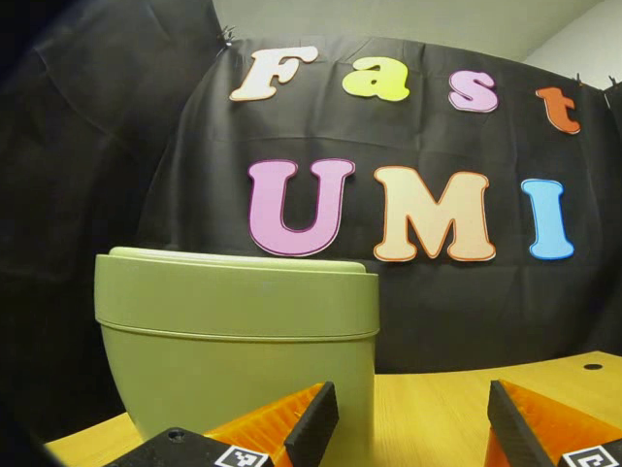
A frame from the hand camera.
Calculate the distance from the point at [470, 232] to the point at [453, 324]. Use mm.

284

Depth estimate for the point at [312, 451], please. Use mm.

99

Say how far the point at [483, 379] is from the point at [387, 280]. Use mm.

365

